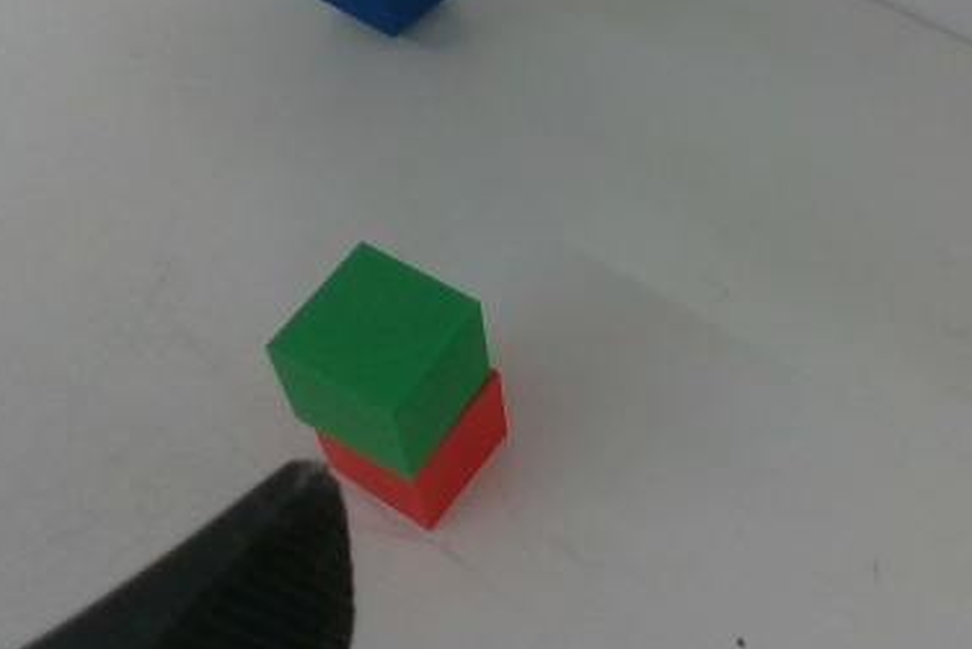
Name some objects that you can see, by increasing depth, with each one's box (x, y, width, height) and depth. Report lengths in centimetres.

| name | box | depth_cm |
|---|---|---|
| green cube | [266, 243, 223, 235] | 38.6 |
| red cube | [318, 370, 189, 160] | 45.0 |

